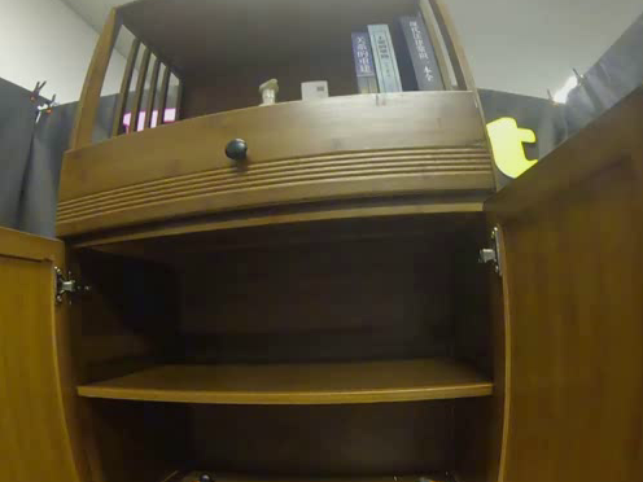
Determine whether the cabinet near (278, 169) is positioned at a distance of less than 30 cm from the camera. no
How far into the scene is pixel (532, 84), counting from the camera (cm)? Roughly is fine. 151
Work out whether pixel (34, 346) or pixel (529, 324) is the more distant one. pixel (34, 346)
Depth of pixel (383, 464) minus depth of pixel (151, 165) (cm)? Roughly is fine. 23
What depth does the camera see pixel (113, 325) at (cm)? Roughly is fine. 59
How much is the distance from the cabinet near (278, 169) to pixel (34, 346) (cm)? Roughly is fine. 40
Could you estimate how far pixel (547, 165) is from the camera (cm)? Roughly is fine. 29
